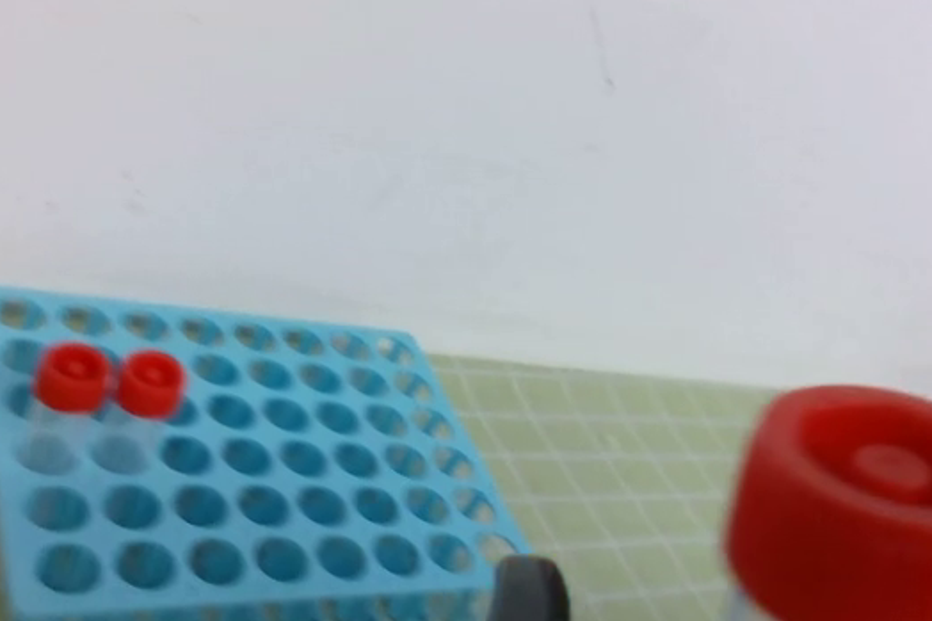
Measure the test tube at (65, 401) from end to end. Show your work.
Real size ≈ 6.2 cm
Edges: (48, 474), (80, 345)
Size in the image = √((80 - 48)² + (474 - 345)²) = 133 px
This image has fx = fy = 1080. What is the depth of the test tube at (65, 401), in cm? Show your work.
Depth = focal length × real size / size in the image = 1080 × 6.2 / 133 = 50.3 cm
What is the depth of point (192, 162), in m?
0.60
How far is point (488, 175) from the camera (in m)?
0.68
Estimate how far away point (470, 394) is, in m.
0.79
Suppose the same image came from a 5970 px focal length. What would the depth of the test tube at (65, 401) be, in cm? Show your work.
Depth = focal length × real size / size in the image = 5970 × 6.2 / 133 = 278.3 cm
